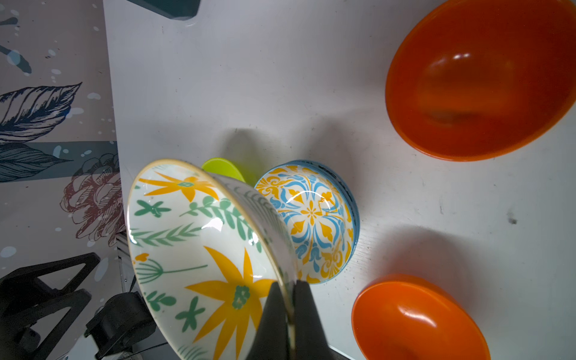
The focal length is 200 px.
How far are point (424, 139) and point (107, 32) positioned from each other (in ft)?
2.255

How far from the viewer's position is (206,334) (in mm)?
131

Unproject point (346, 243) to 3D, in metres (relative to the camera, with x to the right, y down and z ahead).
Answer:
(0.055, 0.057, 0.191)

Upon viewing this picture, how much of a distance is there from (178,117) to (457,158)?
0.432 m

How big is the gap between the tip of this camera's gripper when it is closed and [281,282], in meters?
0.022

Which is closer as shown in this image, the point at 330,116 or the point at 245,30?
the point at 330,116

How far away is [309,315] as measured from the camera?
7.2cm

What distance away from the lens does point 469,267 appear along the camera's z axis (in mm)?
205

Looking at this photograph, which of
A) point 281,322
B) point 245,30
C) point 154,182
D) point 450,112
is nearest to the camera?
point 281,322

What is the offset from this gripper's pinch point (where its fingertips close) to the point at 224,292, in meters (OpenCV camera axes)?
(-0.047, 0.027, 0.053)

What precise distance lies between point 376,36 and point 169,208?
25.1cm

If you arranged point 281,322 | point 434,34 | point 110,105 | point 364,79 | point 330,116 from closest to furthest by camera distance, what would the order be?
point 281,322, point 434,34, point 364,79, point 330,116, point 110,105

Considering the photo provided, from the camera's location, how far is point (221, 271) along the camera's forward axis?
0.501 feet

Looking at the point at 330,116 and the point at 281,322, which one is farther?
the point at 330,116

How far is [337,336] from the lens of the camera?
29.3 centimetres

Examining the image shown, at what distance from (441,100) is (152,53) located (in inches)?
19.67

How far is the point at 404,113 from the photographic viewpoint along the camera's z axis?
186 millimetres

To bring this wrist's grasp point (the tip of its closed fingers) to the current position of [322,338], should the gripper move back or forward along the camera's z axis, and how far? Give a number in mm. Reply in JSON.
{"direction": "back", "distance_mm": 32}

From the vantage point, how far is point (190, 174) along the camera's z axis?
0.111 meters

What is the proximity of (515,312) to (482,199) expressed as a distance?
4.16 inches

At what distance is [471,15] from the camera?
151 mm

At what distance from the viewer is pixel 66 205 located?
51.7cm

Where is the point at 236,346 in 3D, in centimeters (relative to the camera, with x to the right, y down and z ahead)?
(-3.1, 9.6, 12.4)

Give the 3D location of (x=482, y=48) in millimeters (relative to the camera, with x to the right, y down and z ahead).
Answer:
(163, -102, 168)

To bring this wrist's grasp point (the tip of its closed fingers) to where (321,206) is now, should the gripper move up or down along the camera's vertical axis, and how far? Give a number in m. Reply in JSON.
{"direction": "up", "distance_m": 0.021}

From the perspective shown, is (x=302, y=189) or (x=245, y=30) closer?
(x=302, y=189)

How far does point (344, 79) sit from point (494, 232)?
8.22 inches
